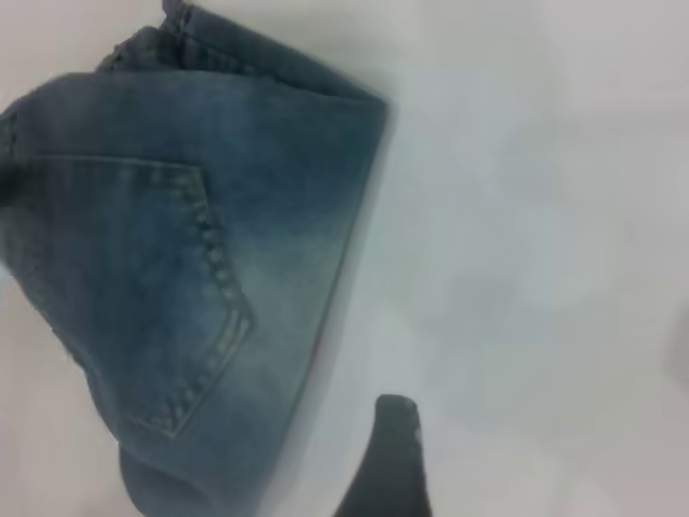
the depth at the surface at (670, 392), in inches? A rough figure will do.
I'd say 9 in.
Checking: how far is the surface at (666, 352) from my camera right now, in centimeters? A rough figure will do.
Roughly 22 cm.
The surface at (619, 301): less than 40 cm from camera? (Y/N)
Y.
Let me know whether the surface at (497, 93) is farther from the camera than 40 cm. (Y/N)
N.
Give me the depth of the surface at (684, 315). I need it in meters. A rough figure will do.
Somewhere near 0.21 m.
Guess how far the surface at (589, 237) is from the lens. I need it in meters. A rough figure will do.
Approximately 0.23 m.
